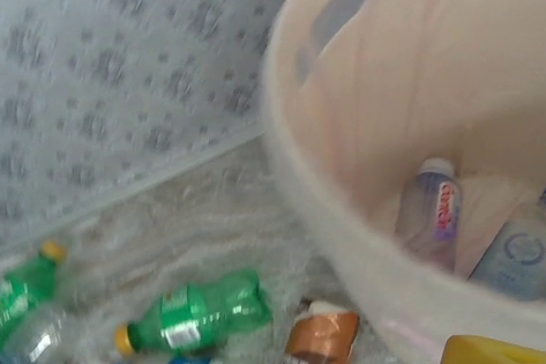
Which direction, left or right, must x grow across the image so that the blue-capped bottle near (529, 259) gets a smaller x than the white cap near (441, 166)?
left

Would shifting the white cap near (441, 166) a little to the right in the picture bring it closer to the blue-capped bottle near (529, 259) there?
yes

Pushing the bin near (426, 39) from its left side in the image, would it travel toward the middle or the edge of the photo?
the edge

